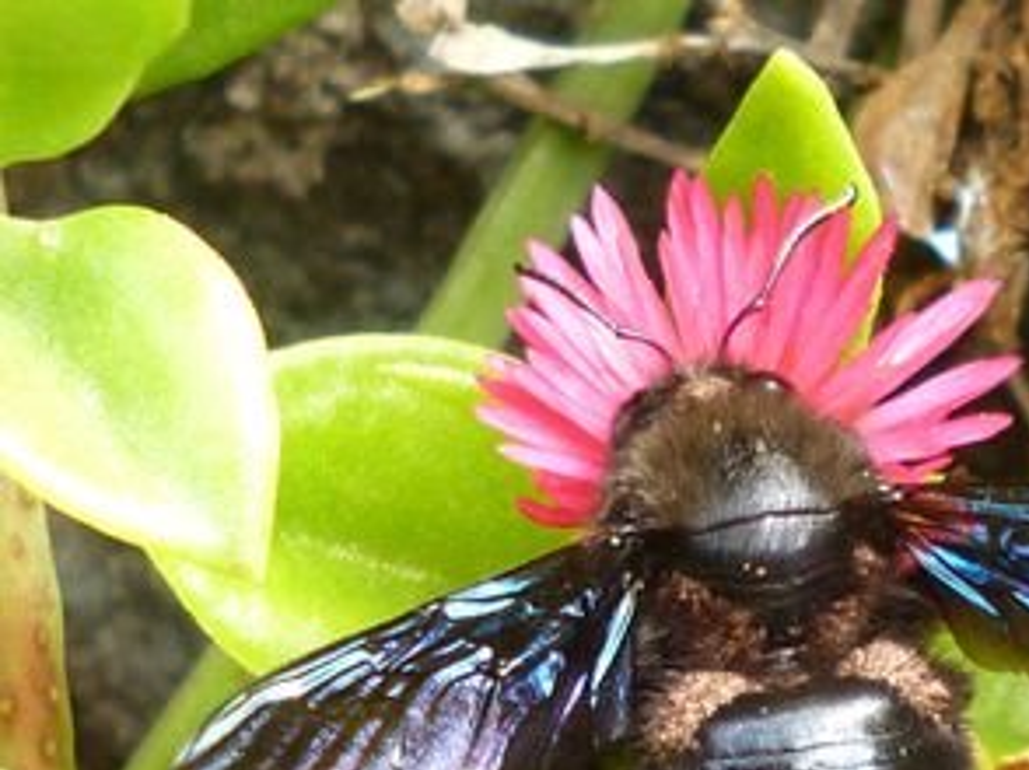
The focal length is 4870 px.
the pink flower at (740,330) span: 1.8 centimeters
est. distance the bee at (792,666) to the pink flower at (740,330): 1.4 centimeters
